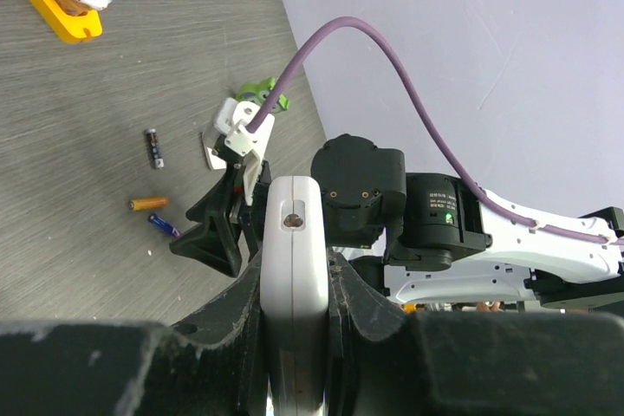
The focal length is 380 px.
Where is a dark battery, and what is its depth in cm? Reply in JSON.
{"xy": [154, 149], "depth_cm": 39.7}
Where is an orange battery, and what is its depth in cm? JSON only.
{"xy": [149, 203], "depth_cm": 38.0}
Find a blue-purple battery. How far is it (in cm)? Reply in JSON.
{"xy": [167, 229], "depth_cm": 39.7}
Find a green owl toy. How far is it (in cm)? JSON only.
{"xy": [254, 91], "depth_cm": 52.2}
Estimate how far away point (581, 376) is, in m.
0.031
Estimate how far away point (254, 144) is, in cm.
28.1
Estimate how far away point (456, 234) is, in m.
0.307
